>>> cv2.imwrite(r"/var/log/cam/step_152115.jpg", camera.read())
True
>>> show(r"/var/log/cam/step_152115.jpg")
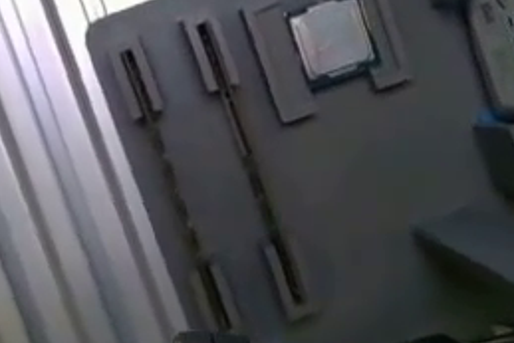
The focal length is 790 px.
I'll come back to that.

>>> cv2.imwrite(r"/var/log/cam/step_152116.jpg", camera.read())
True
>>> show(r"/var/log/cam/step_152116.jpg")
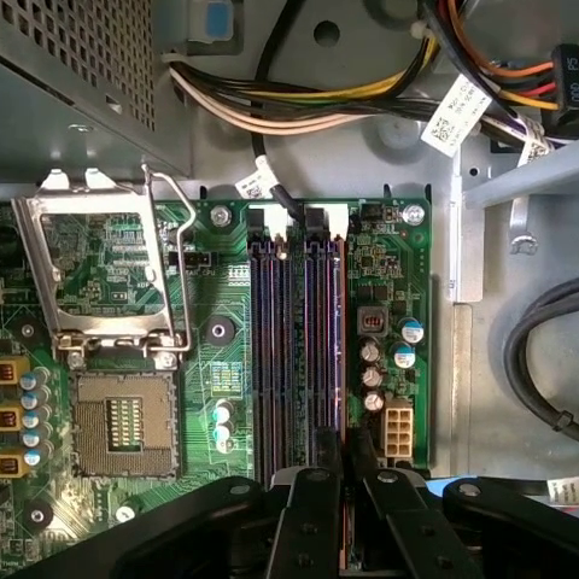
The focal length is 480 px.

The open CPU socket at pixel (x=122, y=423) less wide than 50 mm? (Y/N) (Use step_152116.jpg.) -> Y.
